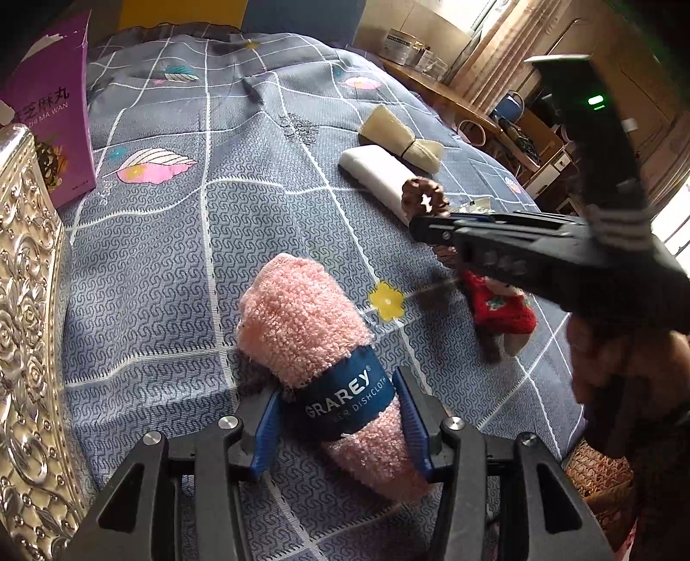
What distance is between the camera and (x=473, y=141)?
0.905 meters

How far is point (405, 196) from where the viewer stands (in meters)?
0.185

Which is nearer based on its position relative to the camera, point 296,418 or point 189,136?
point 296,418

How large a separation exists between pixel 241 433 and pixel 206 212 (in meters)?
0.134

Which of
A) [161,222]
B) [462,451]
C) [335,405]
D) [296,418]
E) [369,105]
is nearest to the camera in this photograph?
[462,451]

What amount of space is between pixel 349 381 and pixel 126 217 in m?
0.167

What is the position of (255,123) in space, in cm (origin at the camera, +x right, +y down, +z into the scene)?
(-8.1, -17.1, 20.5)

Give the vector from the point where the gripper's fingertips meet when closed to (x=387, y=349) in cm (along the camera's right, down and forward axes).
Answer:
(2.8, -0.6, 2.1)

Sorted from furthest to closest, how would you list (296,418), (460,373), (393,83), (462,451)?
(393,83) > (460,373) > (296,418) > (462,451)

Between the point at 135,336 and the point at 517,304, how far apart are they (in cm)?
24.5

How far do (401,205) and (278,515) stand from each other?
0.211 meters

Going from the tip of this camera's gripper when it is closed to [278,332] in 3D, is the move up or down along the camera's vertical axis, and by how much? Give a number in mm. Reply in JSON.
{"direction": "up", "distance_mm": 23}

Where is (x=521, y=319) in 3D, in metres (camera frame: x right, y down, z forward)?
(0.136, 0.013, 0.163)

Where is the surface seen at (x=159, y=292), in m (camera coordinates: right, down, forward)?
(-0.093, -0.004, 0.115)

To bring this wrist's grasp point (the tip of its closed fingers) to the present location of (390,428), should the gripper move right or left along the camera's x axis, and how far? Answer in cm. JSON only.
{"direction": "right", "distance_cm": 2.0}

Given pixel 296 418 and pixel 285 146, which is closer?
pixel 296 418

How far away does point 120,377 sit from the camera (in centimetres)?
8.9

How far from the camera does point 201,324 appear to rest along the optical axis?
0.118 metres

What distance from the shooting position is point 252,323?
102mm

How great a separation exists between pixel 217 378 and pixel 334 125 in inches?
11.45

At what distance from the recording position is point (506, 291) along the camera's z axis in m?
0.174

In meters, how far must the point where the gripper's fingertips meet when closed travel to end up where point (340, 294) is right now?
0.041

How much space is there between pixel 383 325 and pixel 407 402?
0.070 meters

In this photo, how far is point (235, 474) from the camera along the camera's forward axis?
6.1 centimetres

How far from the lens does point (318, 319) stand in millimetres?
101

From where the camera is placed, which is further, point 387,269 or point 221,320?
point 387,269

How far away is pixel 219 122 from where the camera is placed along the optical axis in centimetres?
20.4
